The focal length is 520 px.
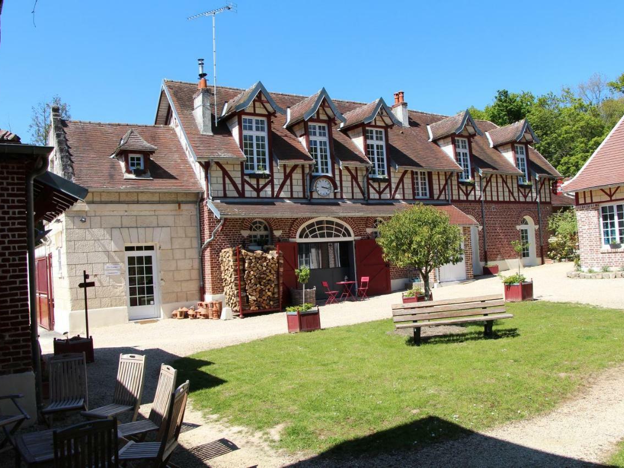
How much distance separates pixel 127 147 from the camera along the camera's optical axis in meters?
15.7

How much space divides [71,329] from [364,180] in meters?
10.8

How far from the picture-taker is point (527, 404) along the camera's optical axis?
564cm

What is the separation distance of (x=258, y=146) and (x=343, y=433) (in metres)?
13.3

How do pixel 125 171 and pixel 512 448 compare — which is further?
pixel 125 171

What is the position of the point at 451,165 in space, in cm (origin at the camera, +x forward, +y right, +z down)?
(2161, 576, -283)

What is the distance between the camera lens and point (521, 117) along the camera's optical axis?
33256 mm

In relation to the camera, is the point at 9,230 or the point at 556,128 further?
the point at 556,128

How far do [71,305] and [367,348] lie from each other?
9279mm

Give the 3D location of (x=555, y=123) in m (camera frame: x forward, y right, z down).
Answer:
(36.32, 16.92, -7.68)

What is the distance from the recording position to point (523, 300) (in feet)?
42.2

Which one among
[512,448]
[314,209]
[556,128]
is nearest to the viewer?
[512,448]

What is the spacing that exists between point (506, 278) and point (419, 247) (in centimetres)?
341

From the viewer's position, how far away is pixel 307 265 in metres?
17.5

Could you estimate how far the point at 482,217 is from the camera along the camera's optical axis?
2247cm

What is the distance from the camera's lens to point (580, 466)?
413cm

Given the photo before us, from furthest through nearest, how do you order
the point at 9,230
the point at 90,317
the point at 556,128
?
1. the point at 556,128
2. the point at 90,317
3. the point at 9,230

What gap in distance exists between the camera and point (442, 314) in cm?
903

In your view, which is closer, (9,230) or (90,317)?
(9,230)

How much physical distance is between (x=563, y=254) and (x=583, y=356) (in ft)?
60.8

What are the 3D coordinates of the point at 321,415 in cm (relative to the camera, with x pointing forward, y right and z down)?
(577, 11, 200)

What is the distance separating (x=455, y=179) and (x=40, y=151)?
18.2 m

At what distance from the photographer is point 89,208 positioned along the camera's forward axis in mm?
14760
